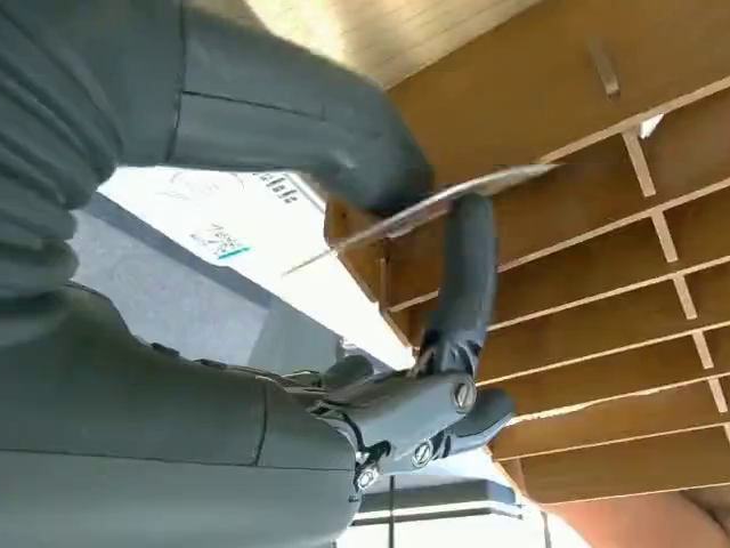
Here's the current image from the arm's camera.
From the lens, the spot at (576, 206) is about 15.8 centimeters away.
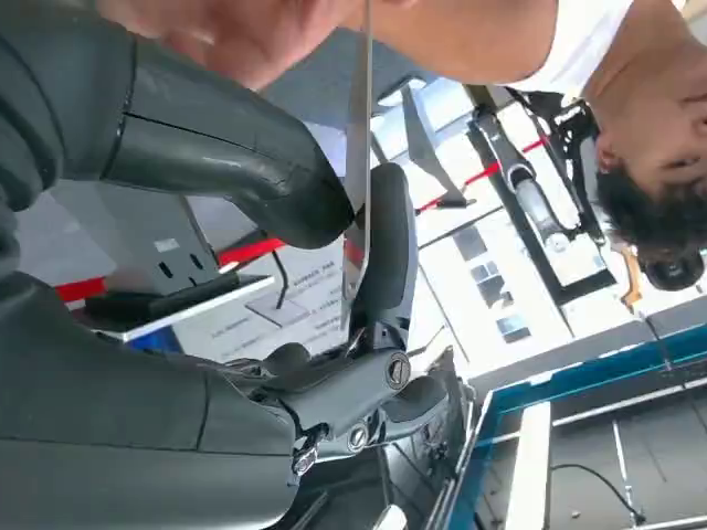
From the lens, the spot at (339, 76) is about 299.9 centimeters away.
